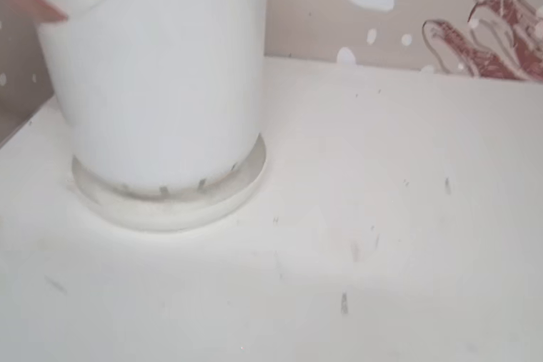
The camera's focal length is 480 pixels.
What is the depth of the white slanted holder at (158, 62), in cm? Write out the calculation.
Physical span: about 9.0 cm
Edges: (62, 19), (265, 23)
Apparent span = sqrt((265 - 62)^2 + (23 - 19)^2) = 203 px
Distance from the camera = focal length * physical span / apparent span = 480 * 9.0 / 203 = 21.3 cm
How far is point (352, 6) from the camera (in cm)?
42.5
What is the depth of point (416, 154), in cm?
32.4
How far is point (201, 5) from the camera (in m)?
0.196
